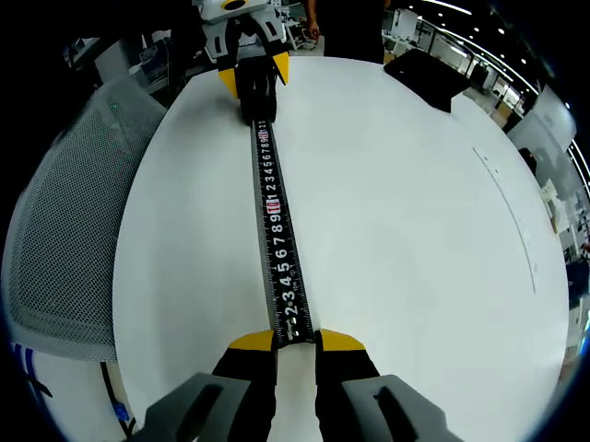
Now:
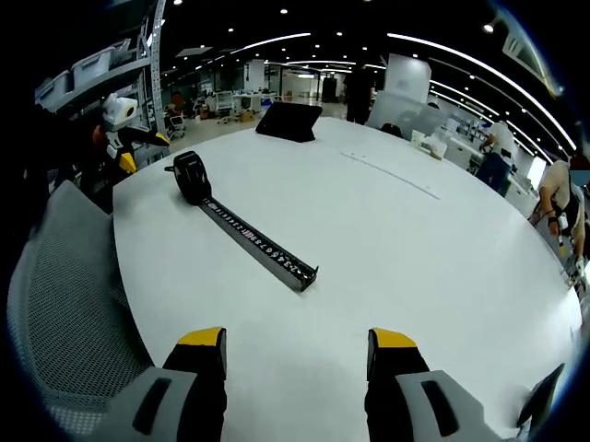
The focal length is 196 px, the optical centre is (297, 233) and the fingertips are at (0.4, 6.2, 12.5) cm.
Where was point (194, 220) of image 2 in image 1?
[234, 144]
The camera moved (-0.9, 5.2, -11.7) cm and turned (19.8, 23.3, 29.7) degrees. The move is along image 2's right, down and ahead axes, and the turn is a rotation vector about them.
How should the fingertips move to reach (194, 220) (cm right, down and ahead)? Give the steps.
Same point in image 1: (234, 144)
Lens distortion: large, but it has little effect on this depth
Without the rotation = (234, 144) rotated by (-19.8, -23.3, -29.7) degrees = (108, 275)
Parallax in x = 108 - 194 = -86 px
Pixels from centre = 108 - 297 = -189 px
Depth = (focal length * move right - pixels from centre * move ahead) / parallax = (196 * (-0.9) - (-189) * (-11.7)) / (-86) = (-176.4 - 2211.3) / (-86) = -2387.7 / (-86) = 27.8 cm
Right of the camera ≈ -16.3 cm
Down from the camera ≈ -2.0 cm
Offset = (right, down, depth) - fingertips = (-16.3, -2.0, 27.8) - (0.4, 6.2, 12.5) = (-16.7, -8.2, 15.3) cm
If I closed now, would that point be between the fingertips? no
